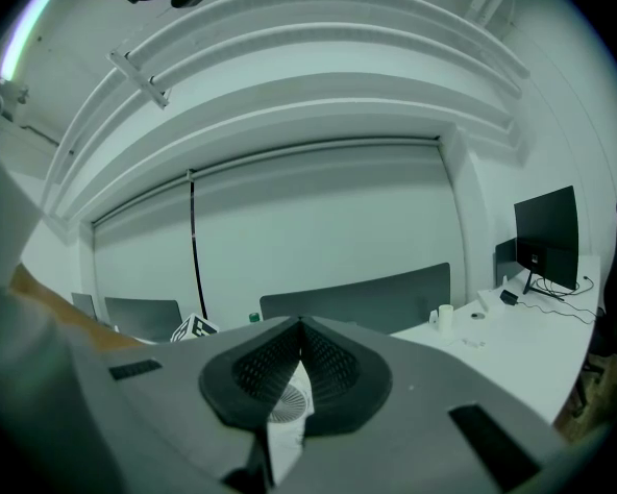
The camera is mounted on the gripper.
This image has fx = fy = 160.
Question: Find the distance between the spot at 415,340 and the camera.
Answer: 47.5 centimeters

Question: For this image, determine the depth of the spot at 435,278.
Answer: 54.8 centimeters

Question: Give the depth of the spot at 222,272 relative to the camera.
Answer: 83.6 centimeters

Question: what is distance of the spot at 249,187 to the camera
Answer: 84.9 centimeters

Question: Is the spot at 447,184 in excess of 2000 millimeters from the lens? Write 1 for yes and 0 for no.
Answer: 0

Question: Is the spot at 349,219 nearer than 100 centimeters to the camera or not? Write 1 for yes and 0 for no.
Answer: 1

